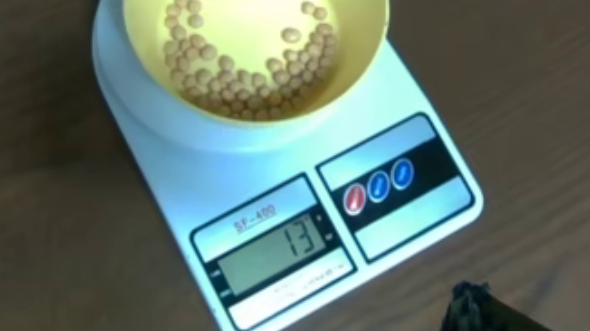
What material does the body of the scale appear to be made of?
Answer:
The body of the scale appears to be made of plastic.
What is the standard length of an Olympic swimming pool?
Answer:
50 metres
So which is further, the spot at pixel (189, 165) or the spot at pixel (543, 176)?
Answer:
The spot at pixel (543, 176)
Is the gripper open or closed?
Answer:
It cannot be determined.
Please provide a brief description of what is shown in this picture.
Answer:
A white digital kitchen scale rests on a dark brown surface with a yellow bowl of small, round, pale beige items on top of it, and a dark object is partly visible at the lower right edge.
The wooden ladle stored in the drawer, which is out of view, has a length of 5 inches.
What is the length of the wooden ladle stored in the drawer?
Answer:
The wooden ladle is 5 inches long.
